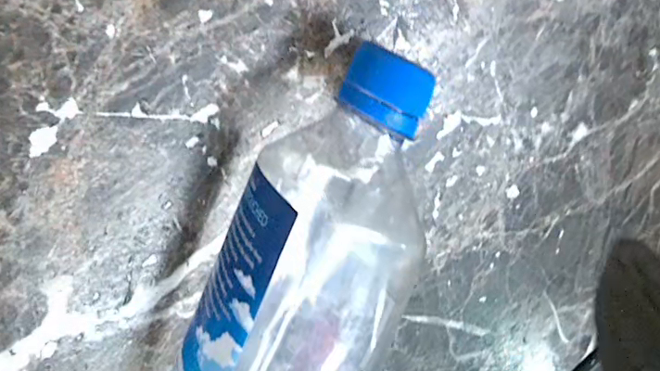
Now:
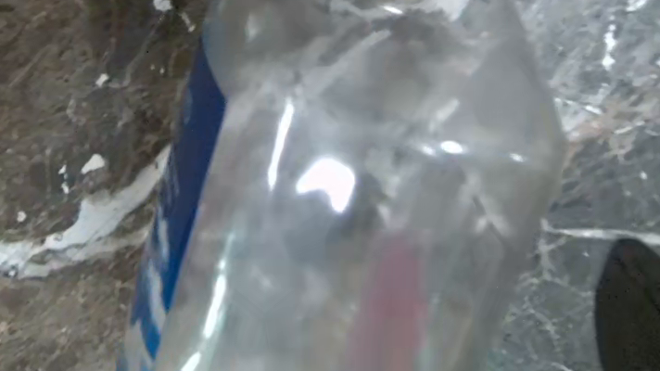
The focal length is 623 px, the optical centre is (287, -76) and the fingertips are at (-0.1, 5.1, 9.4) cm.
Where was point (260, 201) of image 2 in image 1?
[305, 262]
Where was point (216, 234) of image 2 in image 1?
[285, 272]
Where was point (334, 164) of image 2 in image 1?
[331, 245]
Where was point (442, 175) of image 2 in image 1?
[378, 256]
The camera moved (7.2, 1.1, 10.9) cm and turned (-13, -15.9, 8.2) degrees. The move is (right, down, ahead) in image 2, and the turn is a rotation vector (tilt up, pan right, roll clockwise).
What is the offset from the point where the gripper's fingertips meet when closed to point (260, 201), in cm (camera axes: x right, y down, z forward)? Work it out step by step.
In image 1: (305, 262)
Lens distortion: small
Without the rotation = (305, 262) rotated by (13, 15.9, -8.2) degrees = (512, 92)
Disparity in x = 512 - 260 = 252 px
Pixels from centre = 512 - 287 = 225 px
Depth = (focal length · move right - pixels from centre · move ahead) / disparity = (623 · 7.2 - 225 · 10.9) / 252 = (4485.6 - 2452.5) / 252 = 2033.1 / 252 = 8.1 cm
Right of the camera ≈ -0.3 cm
Down from the camera ≈ 3.4 cm
Offset = (right, down, depth) - fingertips = (-0.3, 3.4, 8.1) - (-0.1, 5.1, 9.4) = (-0.2, -1.7, -1.3) cm
Would the fingertips close on that exact spot? no
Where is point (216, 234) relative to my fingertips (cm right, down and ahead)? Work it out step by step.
In image 1: (285, 272)
Lens distortion: small
Without the rotation = (285, 272) rotated by (13, 15.9, -8.2) degrees = (493, 101)
Disparity in x = 493 - 216 = 277 px
Pixels from centre = 493 - 287 = 206 px
Depth = (focal length · move right - pixels from centre · move ahead) / disparity = (623 · 7.2 - 206 · 10.9) / 277 = (4485.6 - 2245.4) / 277 = 2240.2 / 277 = 8.1 cm
Right of the camera ≈ -0.9 cm
Down from the camera ≈ 3.8 cm
Offset = (right, down, depth) - fingertips = (-0.9, 3.8, 8.1) - (-0.1, 5.1, 9.4) = (-0.8, -1.3, -1.3) cm
Would the fingertips close on that exact spot? maybe
